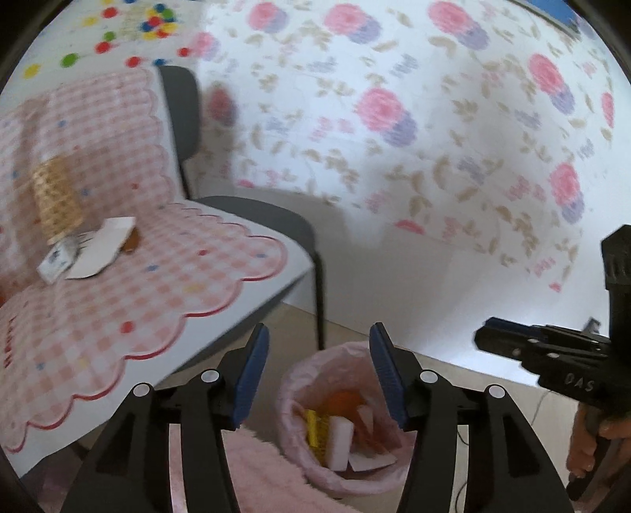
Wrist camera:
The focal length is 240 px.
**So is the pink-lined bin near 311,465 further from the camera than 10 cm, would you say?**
Yep.

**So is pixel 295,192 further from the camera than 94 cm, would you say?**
Nope.

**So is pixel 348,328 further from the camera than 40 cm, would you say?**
Yep.

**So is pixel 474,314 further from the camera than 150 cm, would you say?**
Nope.

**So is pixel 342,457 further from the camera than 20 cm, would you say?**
Yep.

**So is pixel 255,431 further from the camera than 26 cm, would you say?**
Yep.

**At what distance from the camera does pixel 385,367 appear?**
Approx. 8.8 cm.

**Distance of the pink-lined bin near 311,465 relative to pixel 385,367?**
Approx. 27.3 cm.

